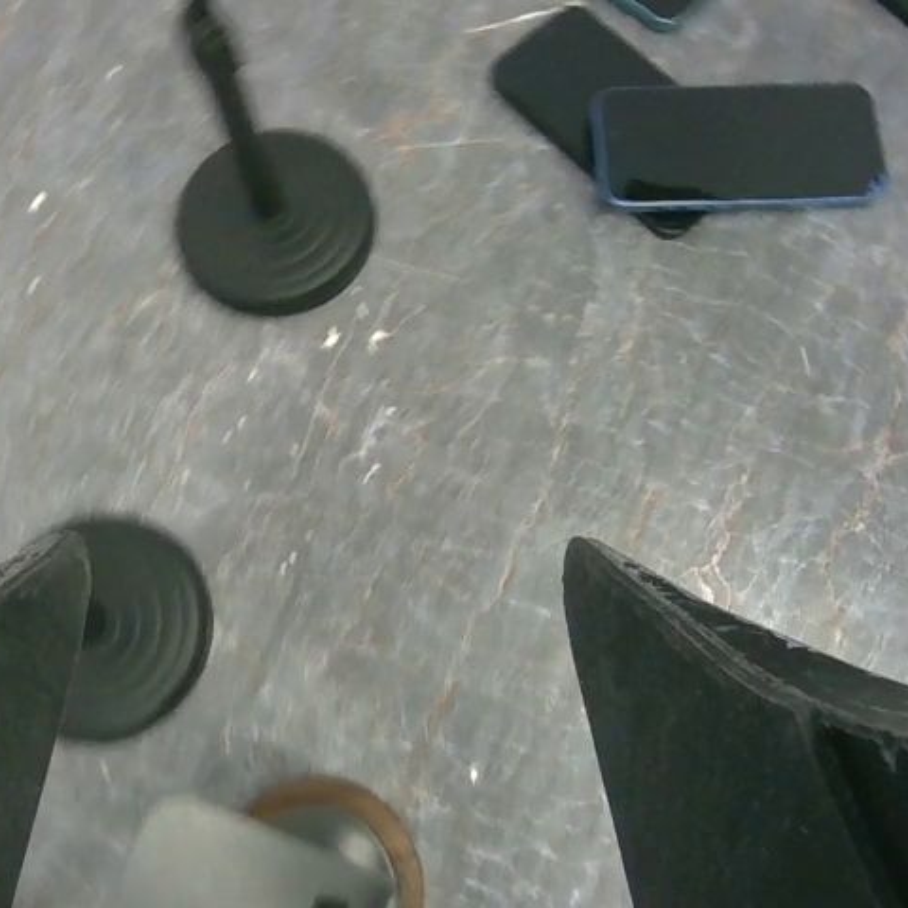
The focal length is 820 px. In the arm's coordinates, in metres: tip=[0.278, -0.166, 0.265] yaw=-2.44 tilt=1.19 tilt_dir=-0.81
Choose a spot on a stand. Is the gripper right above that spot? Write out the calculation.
Stand: pixel (275, 203)
Spot straight below the gripper: (415, 654)
Error right in the image ≈ -0.064 m
Error up in the image ≈ 0.233 m
Image right, in the arm's axes = (cos(yaw), sin(yaw)) = (cos(-2.44), sin(-2.44)) = (-0.764, -0.645)
Image up, in the arm's axes = (-sin(yaw), cos(yaw)) = (0.645, -0.764)
Move = error right · image right + error up · image up = -0.064 · (-0.764, -0.645) + 0.233 · (0.645, -0.764) = (0.199, -0.137) m
Target = tip + move = (0.278, -0.166) + (0.199, -0.137) = (0.477, -0.303) m
Length of the move = √(0.199² + (-0.137)²) = 0.242 m
Lined up (within 0.02 m)? 0.242 ≥ 0.02, so no
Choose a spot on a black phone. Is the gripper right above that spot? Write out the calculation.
Black phone: pixel (572, 57)
Spot straight below the gripper: (415, 654)
Error right in the image ≈ 0.100 m
Error up in the image ≈ 0.325 m
Image right, in the arm's axes = (cos(yaw), sin(yaw)) = (cos(-2.44), sin(-2.44)) = (-0.764, -0.645)
Image up, in the arm's axes = (-sin(yaw), cos(yaw)) = (0.645, -0.764)
Move = error right · image right + error up · image up = 0.100 · (-0.764, -0.645) + 0.325 · (0.645, -0.764) = (0.133, -0.313) m
Target = tip + move = (0.278, -0.166) + (0.133, -0.313) = (0.411, -0.479) m
Length of the move = √(0.133² + (-0.313)²) = 0.340 m
Lined up (within 0.02 m)? 0.340 ≥ 0.02, so no
